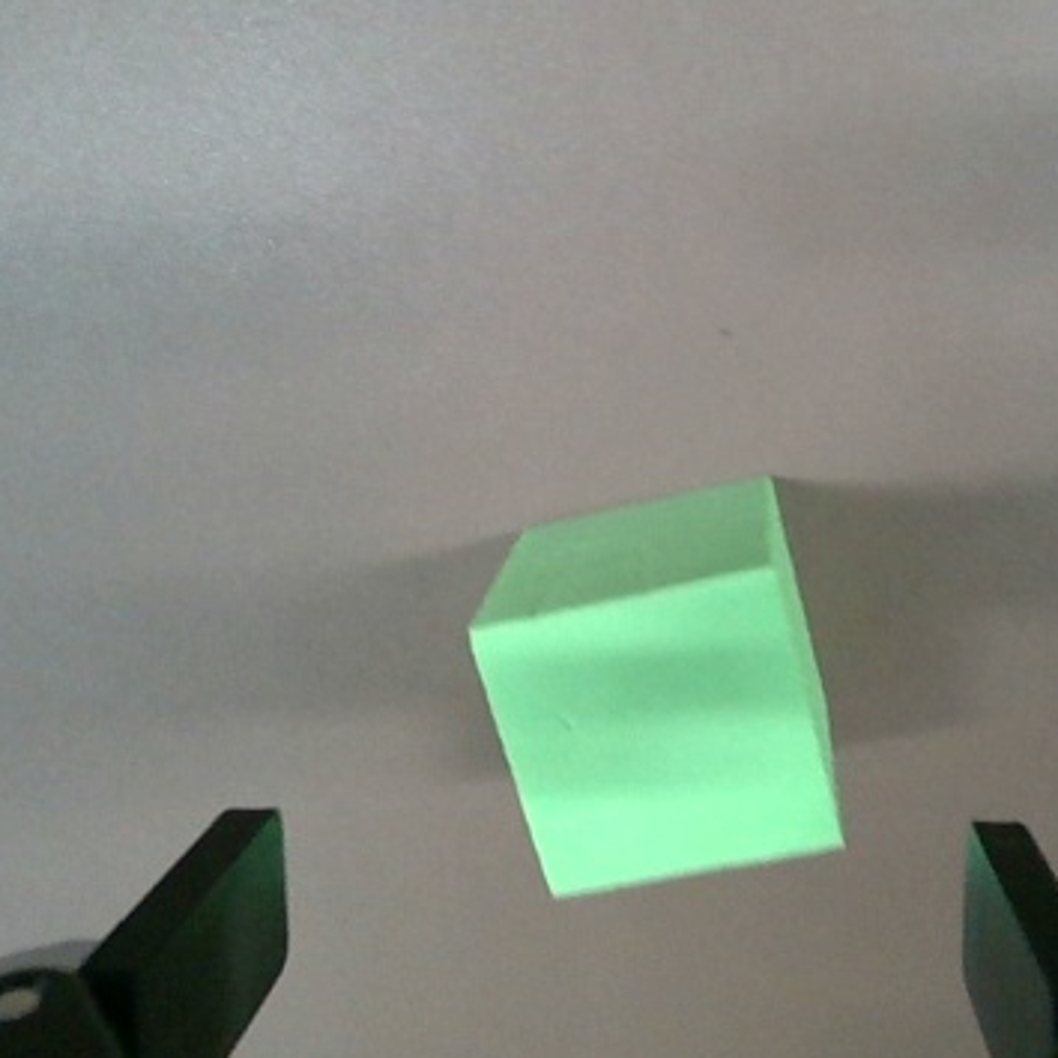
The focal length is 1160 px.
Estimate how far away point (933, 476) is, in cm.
27.1
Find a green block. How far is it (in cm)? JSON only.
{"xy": [641, 638], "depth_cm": 22.0}
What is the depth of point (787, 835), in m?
0.229
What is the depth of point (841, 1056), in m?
0.312
